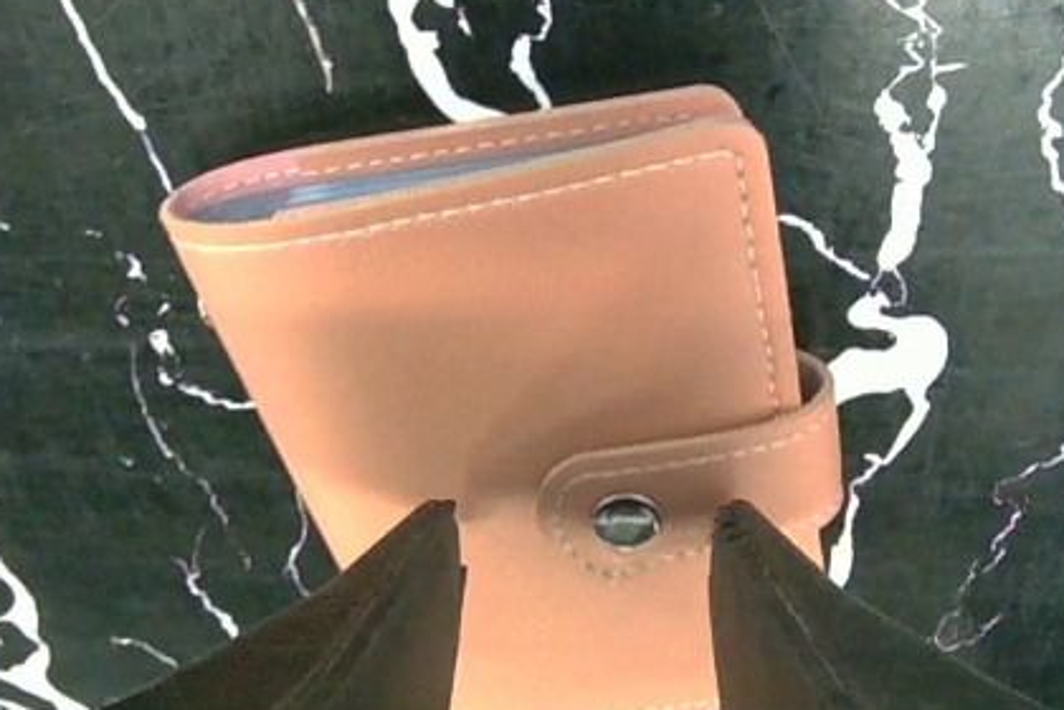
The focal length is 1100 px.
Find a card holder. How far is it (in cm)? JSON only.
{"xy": [495, 348], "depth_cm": 13.8}
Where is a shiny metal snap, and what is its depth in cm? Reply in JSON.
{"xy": [627, 516], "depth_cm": 15.2}
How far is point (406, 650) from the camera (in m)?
0.107
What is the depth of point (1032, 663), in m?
0.204
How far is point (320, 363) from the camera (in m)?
0.141
